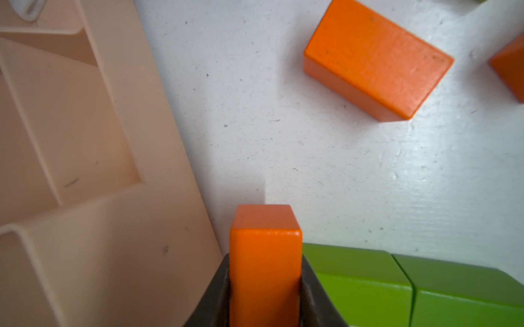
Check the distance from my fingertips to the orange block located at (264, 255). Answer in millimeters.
Approx. 27 mm

